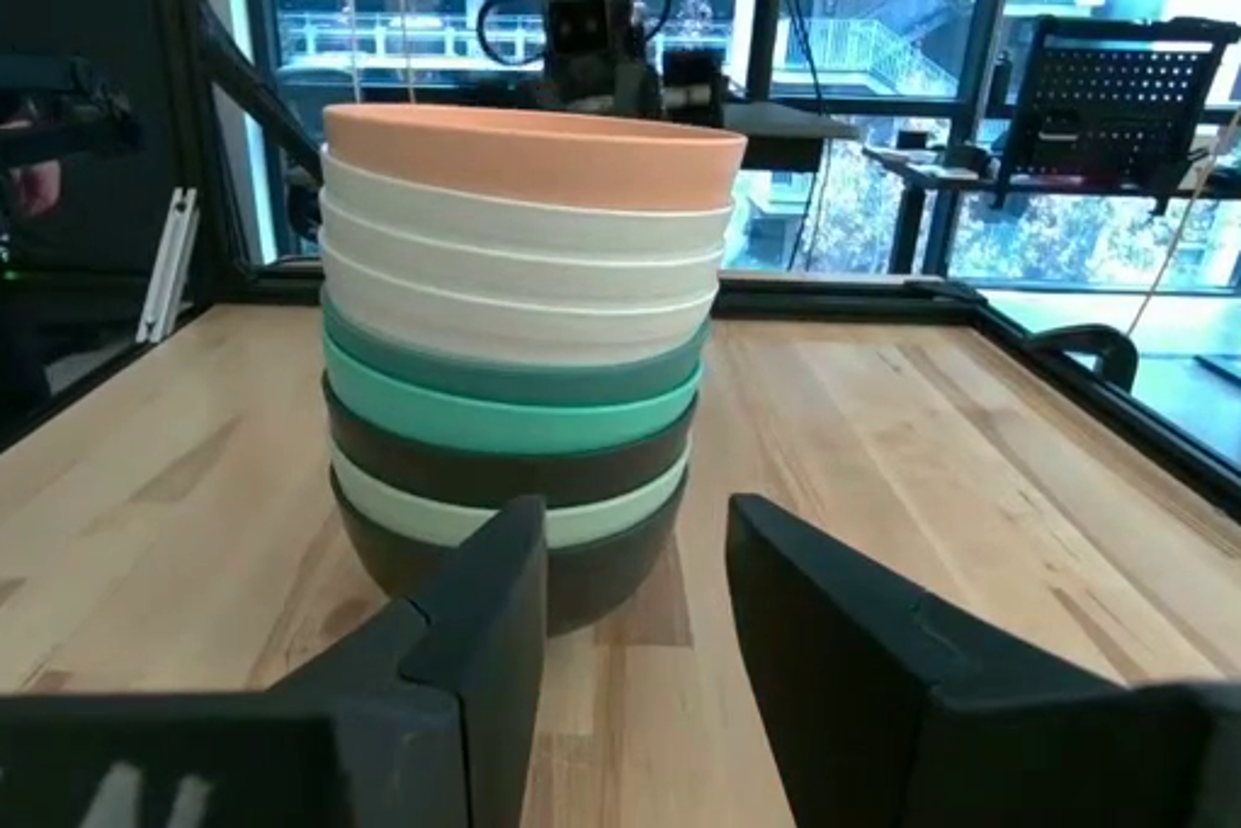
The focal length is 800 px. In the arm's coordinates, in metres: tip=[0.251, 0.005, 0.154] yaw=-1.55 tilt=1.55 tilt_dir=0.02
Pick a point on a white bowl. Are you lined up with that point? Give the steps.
White bowl: at (450, 217)
Where the gripper would land, going straight down: below the picture
Offset right in the picture ≈ -0.046 m
Offset up in the picture ≈ 0.137 m
Picture right, in the arm's axes = (cos(yaw), sin(yaw)) = (cos(-1.55), sin(-1.55)) = (0.021, -1.000)
Picture up, in the arm's axes = (-sin(yaw), cos(yaw)) = (1.000, 0.021)
Move = offset right × picture right + offset up × picture up = -0.046 × (0.021, -1.000) + 0.137 × (1.000, 0.021) = (0.136, 0.049) m
New position = tip + move = (0.251, 0.005) + (0.136, 0.049) = (0.387, 0.054) m
Length of the move = √(0.136² + 0.049²) = 0.145 m
Lined up (within 0.02 m)? 0.145 ≥ 0.02, so no
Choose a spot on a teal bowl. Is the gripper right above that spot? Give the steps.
Teal bowl: at (455, 423)
Where the gripper would land, going straight down: below the picture
Offset right in the picture ≈ -0.046 m
Offset up in the picture ≈ 0.138 m
Picture right, in the arm's axes = (cos(yaw), sin(yaw)) = (cos(-1.55), sin(-1.55)) = (0.021, -1.000)
Picture up, in the arm's axes = (-sin(yaw), cos(yaw)) = (1.000, 0.021)
Move = offset right × picture right + offset up × picture up = -0.046 × (0.021, -1.000) + 0.138 × (1.000, 0.021) = (0.137, 0.049) m
New position = tip + move = (0.251, 0.005) + (0.137, 0.049) = (0.388, 0.054) m
Length of the move = √(0.137² + 0.049²) = 0.145 m
Lined up (within 0.02 m)? 0.145 ≥ 0.02, so no
